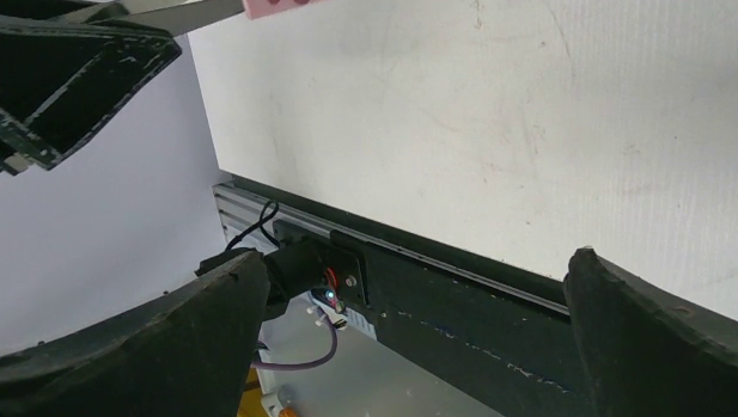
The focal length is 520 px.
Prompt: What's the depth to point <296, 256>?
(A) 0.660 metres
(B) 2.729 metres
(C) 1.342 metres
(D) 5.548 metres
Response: (A) 0.660 metres

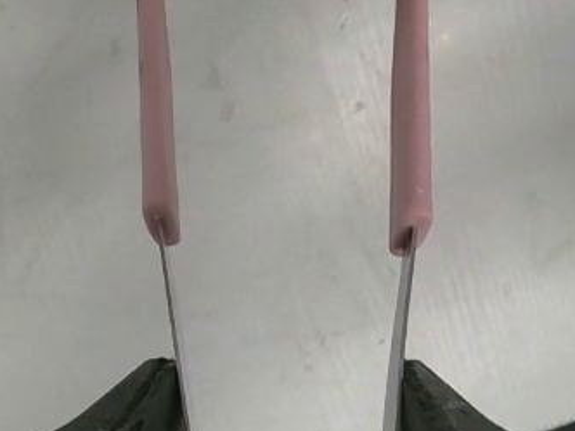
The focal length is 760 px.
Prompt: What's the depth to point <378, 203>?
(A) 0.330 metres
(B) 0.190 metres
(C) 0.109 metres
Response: (A) 0.330 metres

